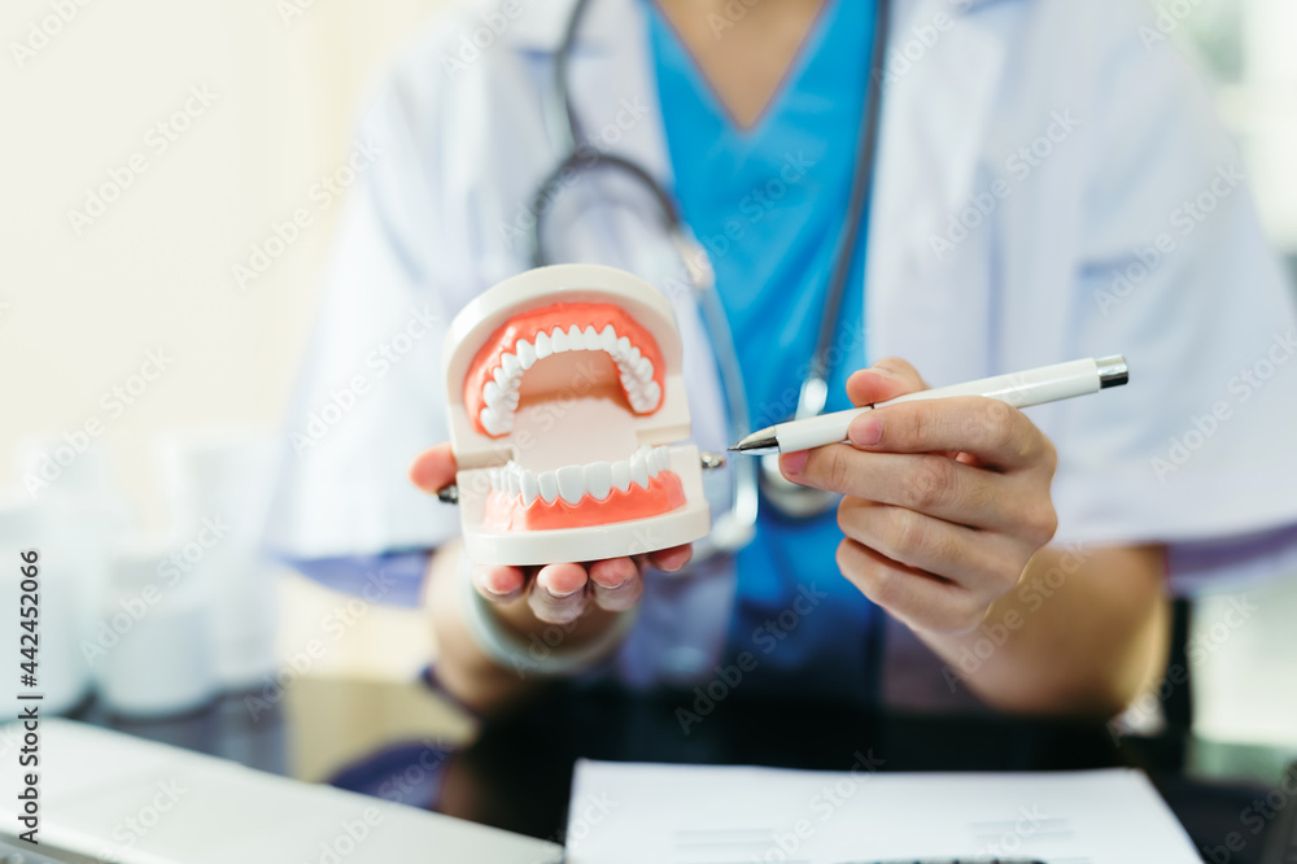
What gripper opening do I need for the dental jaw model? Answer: 0.076 m
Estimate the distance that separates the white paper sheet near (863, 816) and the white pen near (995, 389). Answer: 0.160 m
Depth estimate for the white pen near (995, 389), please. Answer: 0.409 m
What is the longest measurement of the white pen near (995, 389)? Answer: 0.125 m
